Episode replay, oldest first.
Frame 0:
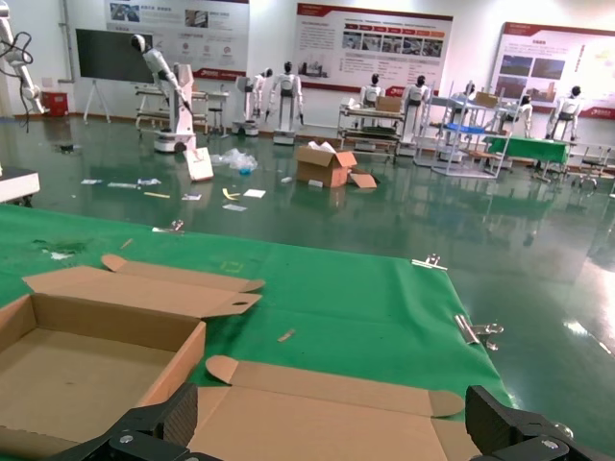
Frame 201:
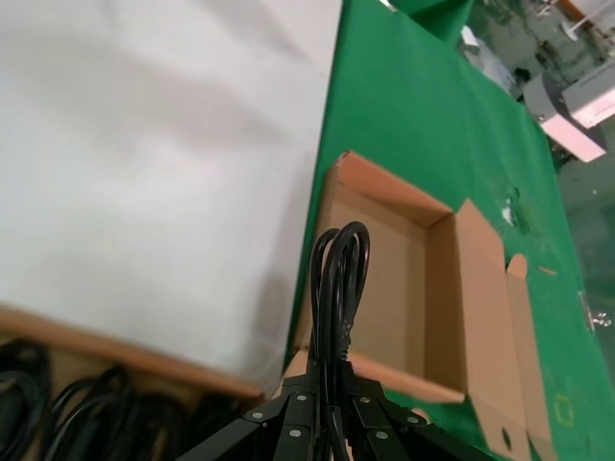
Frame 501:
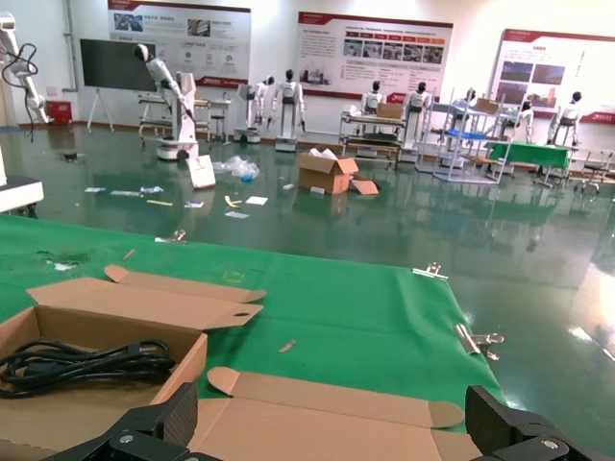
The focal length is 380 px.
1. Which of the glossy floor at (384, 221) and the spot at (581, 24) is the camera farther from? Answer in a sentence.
When the glossy floor at (384, 221) and the spot at (581, 24) are compared by camera distance, the farther is the spot at (581, 24).
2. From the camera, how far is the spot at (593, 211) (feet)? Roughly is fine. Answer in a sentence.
From where the picture was taken, the spot at (593, 211) is about 16 feet away.
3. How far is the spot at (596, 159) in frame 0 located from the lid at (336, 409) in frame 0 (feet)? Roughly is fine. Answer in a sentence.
In the real scene, the spot at (596, 159) in frame 0 and the lid at (336, 409) in frame 0 are separated by 25 feet, point to point.
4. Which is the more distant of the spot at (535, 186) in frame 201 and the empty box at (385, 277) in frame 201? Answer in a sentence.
Of the spot at (535, 186) in frame 201 and the empty box at (385, 277) in frame 201, the more distant from the viewpoint is the spot at (535, 186) in frame 201.
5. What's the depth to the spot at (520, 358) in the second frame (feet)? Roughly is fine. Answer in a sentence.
The distance from the camera to the spot at (520, 358) in the second frame is 2 feet.
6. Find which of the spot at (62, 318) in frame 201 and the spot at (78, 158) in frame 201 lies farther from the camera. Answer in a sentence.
Measured from the camera, the farther of the spot at (62, 318) in frame 201 and the spot at (78, 158) in frame 201 is the spot at (78, 158) in frame 201.
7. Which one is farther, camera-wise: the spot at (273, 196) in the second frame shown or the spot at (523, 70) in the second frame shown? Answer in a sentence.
Comparing how far the spot at (273, 196) in the second frame shown and the spot at (523, 70) in the second frame shown are from the camera, the farther is the spot at (523, 70) in the second frame shown.
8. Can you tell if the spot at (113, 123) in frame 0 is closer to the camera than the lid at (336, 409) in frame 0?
no
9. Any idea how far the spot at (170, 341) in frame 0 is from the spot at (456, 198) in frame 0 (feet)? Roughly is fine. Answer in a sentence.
The distance from the spot at (170, 341) in frame 0 to the spot at (456, 198) in frame 0 is 16 feet.
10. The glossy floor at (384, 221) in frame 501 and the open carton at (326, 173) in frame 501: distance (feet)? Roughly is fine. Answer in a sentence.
A string stretched from the glossy floor at (384, 221) in frame 501 to the open carton at (326, 173) in frame 501 would measure 4 feet.
